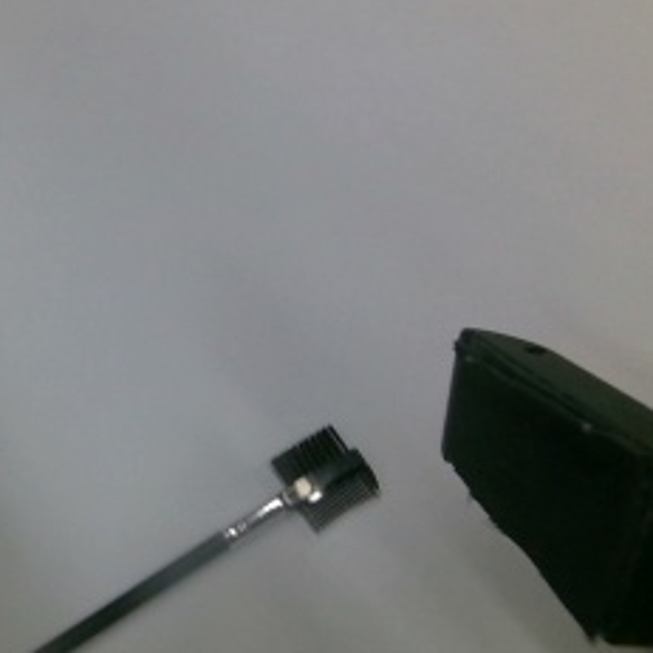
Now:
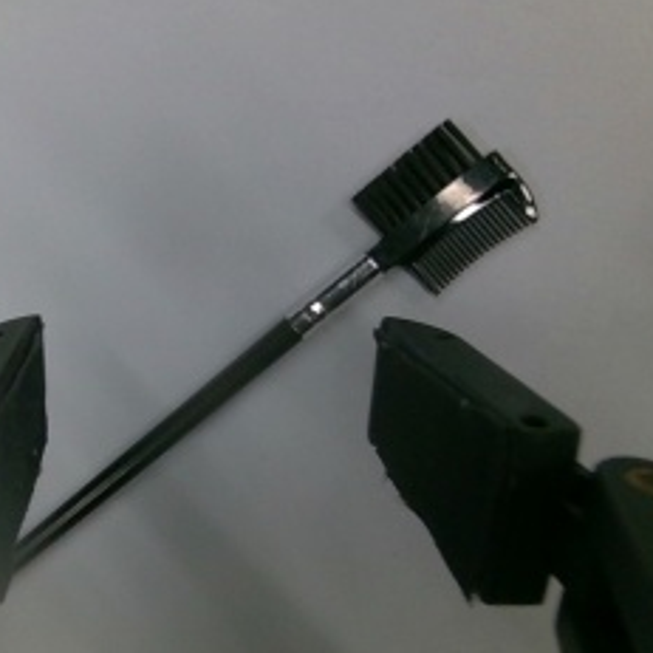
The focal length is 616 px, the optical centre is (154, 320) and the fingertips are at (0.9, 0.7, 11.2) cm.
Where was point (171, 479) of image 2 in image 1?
[128, 637]
